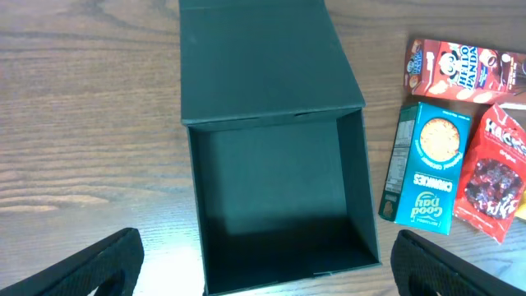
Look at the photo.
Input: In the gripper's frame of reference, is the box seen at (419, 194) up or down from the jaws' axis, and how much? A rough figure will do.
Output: down: 5 in
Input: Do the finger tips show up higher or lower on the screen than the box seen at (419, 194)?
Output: lower
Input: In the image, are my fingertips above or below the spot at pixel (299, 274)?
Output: above
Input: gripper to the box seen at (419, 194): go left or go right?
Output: right
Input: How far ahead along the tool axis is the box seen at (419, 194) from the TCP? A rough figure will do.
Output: 8 in
